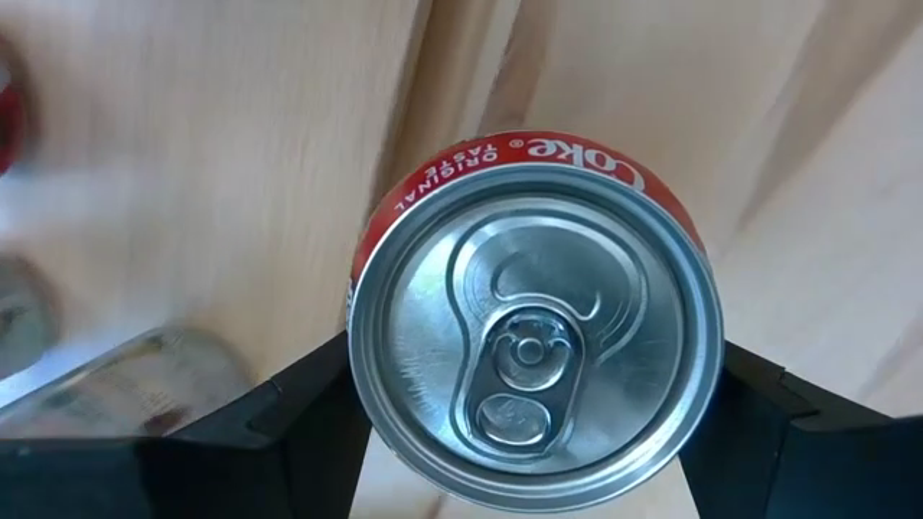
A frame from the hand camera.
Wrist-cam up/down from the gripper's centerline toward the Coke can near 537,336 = up
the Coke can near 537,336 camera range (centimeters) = 7.3
